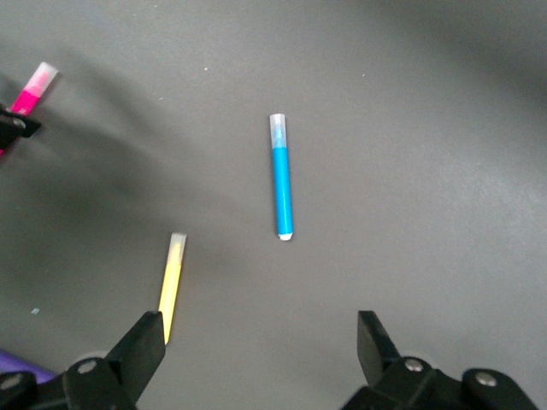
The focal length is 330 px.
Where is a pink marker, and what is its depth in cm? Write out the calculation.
Position in the image: (40, 80)
Edges: (18, 112), (51, 65)
Apparent span = sqrt((51 - 18)**2 + (112 - 65)**2) = 57 px
True span ~ 6.2 cm
Distance = focal length * true span / apparent span = 330 * 6.2 / 57 = 35.9 cm
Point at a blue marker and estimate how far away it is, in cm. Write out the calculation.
Position in the image: (282, 181)
Edges: (277, 113), (285, 240)
Apparent span = sqrt((285 - 277)**2 + (240 - 113)**2) = 127 px
True span ~ 13.4 cm
Distance = focal length * true span / apparent span = 330 * 13.4 / 127 = 34.8 cm
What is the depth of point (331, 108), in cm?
35.1
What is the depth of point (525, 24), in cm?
33.5
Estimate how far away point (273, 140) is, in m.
0.35
